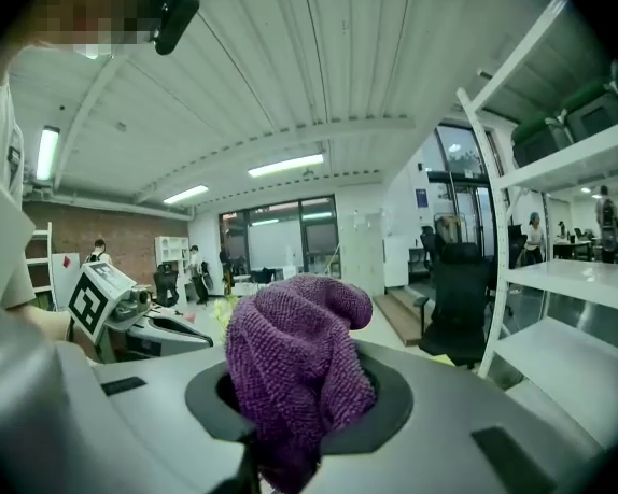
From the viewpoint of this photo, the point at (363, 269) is 3.40 m away.
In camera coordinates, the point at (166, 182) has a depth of 2.49 m.
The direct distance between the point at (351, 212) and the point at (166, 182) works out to 4.12 m.
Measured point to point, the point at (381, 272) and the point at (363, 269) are 0.41 m apart.
